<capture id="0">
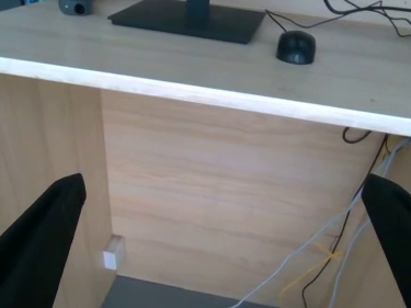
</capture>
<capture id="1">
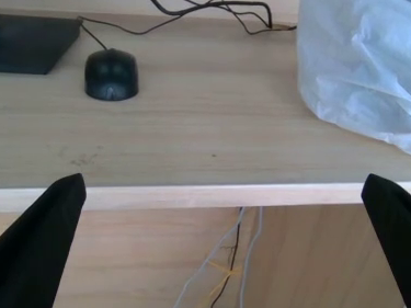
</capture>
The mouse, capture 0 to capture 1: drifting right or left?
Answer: left
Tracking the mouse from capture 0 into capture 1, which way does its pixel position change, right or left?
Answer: left
